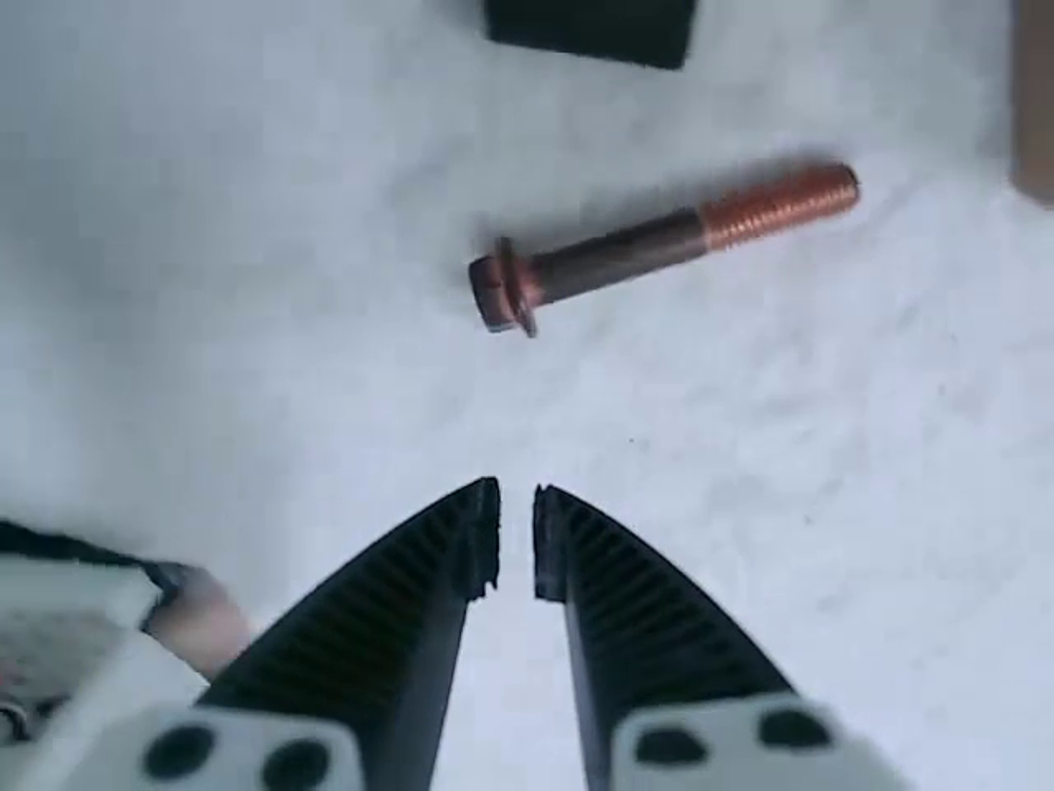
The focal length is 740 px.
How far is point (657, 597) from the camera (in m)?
0.101
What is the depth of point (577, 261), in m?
0.150
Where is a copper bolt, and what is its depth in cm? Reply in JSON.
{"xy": [514, 284], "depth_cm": 14.9}
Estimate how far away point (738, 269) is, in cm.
15.5
